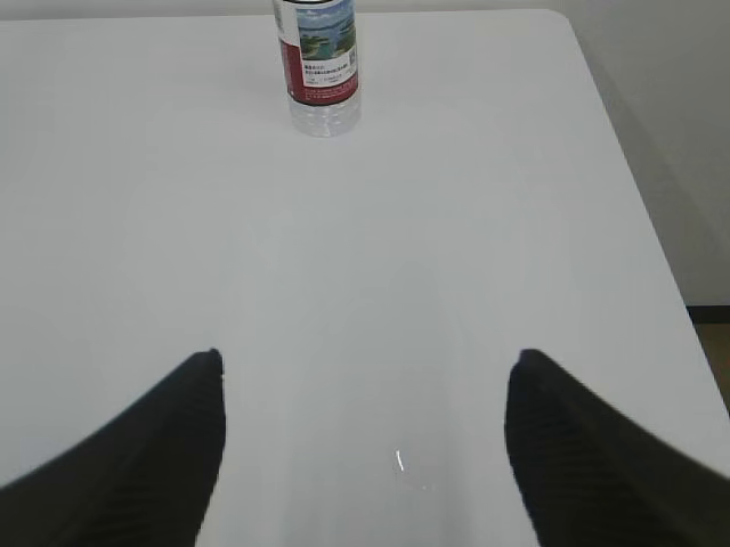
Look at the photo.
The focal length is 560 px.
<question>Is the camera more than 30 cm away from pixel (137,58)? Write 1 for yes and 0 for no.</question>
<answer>1</answer>
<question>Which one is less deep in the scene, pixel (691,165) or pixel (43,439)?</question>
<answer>pixel (43,439)</answer>
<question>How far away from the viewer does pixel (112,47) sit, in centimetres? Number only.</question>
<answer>58.2</answer>
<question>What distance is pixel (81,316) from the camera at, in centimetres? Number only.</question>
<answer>38.6</answer>
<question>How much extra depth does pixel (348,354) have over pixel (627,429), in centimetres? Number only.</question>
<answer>28.1</answer>
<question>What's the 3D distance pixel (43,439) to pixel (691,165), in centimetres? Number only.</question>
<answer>82.8</answer>
